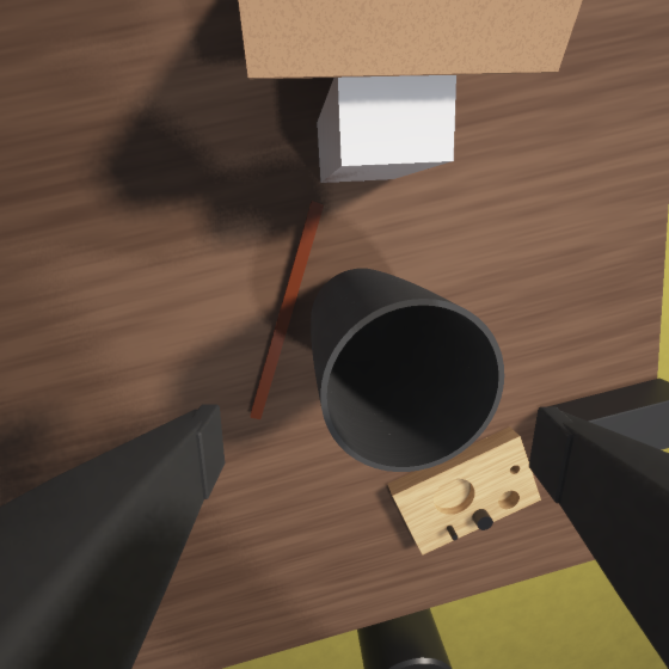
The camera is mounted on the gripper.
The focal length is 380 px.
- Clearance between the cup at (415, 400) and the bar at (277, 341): 1.3 centimeters
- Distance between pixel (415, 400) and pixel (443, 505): 16.3 centimeters
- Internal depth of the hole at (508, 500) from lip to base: 1.1 centimeters
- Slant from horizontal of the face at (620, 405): 89°
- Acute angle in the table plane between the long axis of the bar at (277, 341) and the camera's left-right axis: 72°
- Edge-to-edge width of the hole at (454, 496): 3.6 centimeters
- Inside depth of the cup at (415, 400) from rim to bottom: 12.1 centimeters
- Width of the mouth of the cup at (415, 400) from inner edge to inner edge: 7.6 centimeters
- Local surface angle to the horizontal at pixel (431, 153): 0°
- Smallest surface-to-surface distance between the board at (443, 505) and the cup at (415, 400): 10.9 centimeters
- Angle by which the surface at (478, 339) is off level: 90°
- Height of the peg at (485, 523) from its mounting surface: 0.9 centimeters
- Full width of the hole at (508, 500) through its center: 2.0 centimeters
